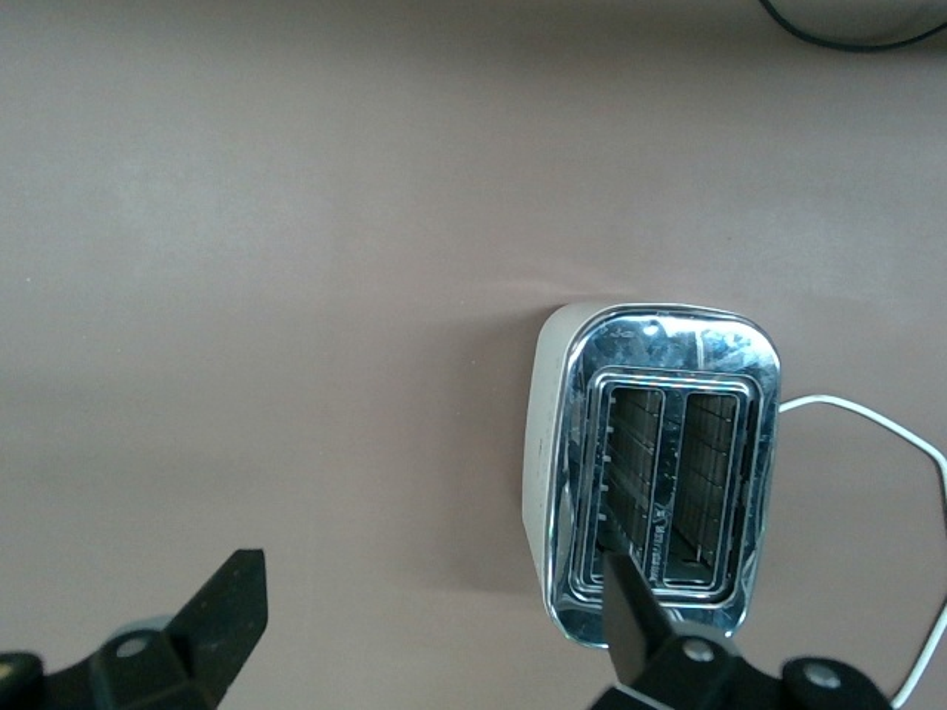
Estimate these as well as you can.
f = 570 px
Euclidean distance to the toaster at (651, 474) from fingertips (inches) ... 10.5
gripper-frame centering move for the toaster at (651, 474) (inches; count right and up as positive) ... 5.3, -1.9
